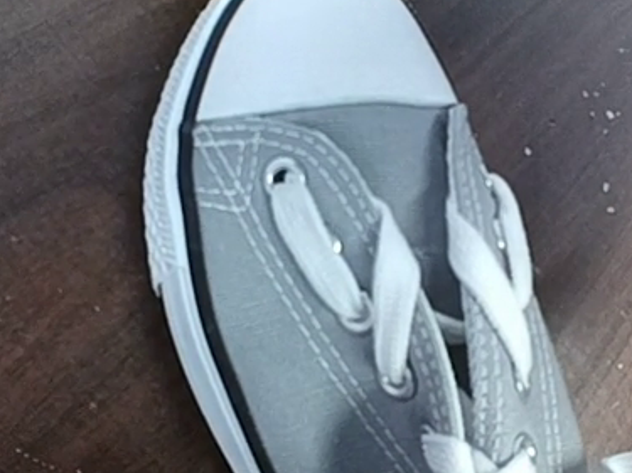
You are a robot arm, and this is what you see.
(1) Report the depth value at the grey canvas low-top sneaker near (339, 340).
Solution: 11.6 centimeters
(2) depth check: the point at (457, 460) vs the point at (292, 308), which is farther
Solution: The point at (292, 308)
(3) Say the depth of the dark wood-grain worktop near (0, 103).
Solution: 14.6 centimeters
(4) Tell me the distance between the camera and the point at (430, 361).
Solution: 10.6 centimeters
(5) How far is the dark wood-grain worktop near (0, 103) located from the grey canvas low-top sneaker near (339, 340)?
Solution: 11.8 centimeters
(6) I'd like the distance from the camera to the point at (21, 111).
Solution: 14.7 centimeters
(7) How far back from the lens is the point at (122, 255)?
Solution: 14.5 centimeters
